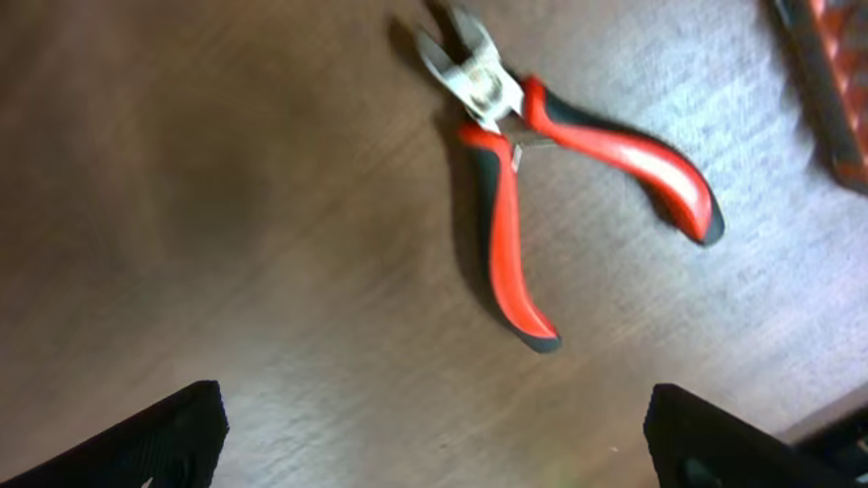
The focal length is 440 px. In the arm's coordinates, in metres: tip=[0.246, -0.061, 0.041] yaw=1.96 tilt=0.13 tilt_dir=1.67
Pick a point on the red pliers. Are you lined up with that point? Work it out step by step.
Red pliers: pixel (478, 80)
Spot straight below the gripper: (409, 277)
Gap right in the image ~ 0.017 m
Gap up in the image ~ 0.060 m
Image right, in the arm's axes = (cos(yaw), sin(yaw)) = (cos(1.96), sin(1.96)) = (-0.379, 0.925)
Image up, in the arm's axes = (-sin(yaw), cos(yaw)) = (-0.925, -0.379)
Move = gap right * image right + gap up * image up = 0.017 * (-0.379, 0.925) + 0.060 * (-0.925, -0.379) = (-0.062, -0.007) m
New position = tip + move = (0.246, -0.061) + (-0.062, -0.007) = (0.184, -0.068) m
Length of the move = sqrt((-0.062)**2 + (-0.007)**2) = 0.062 m
Lined up (within 0.02 m)? 0.062 >= 0.02, so no
